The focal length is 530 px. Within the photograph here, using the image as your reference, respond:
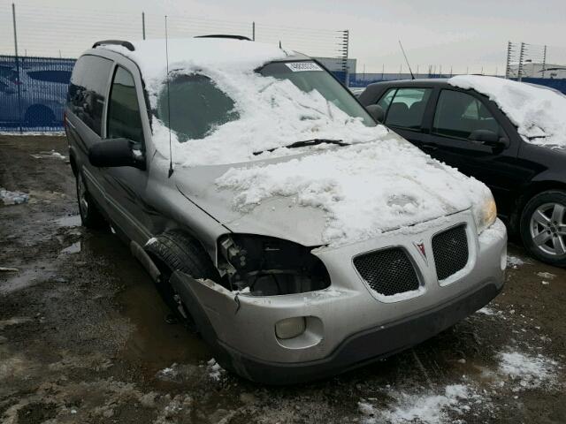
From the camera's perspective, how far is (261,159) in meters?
3.33

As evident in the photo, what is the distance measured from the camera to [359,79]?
28250 millimetres

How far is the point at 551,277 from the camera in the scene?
4.62 meters

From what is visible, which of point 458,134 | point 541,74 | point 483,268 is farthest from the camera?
point 541,74

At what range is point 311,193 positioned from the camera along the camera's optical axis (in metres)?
2.82

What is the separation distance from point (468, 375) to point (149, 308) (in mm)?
2317

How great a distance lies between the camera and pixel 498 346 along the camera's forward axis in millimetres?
3408

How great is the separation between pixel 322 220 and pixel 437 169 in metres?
1.19

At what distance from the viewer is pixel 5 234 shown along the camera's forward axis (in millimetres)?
5809

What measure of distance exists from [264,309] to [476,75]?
474cm

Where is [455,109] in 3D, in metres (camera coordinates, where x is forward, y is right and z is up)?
(5.75, 1.89, 1.12)

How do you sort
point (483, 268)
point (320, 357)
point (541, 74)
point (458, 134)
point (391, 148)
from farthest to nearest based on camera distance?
1. point (541, 74)
2. point (458, 134)
3. point (391, 148)
4. point (483, 268)
5. point (320, 357)

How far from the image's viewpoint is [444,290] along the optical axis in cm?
273

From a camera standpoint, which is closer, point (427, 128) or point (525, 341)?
point (525, 341)

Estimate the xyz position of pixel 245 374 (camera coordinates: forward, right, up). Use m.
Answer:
(2.66, -0.19, -0.82)

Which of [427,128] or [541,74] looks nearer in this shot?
[427,128]

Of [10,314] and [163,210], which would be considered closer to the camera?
[163,210]

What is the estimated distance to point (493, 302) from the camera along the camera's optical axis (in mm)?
4090

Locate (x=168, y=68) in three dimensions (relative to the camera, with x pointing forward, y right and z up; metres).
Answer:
(3.79, -0.82, 1.03)

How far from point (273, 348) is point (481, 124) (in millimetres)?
3954

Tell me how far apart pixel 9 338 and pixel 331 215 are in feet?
7.96

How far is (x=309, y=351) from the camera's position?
2.50 meters

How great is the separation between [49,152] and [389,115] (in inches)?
314
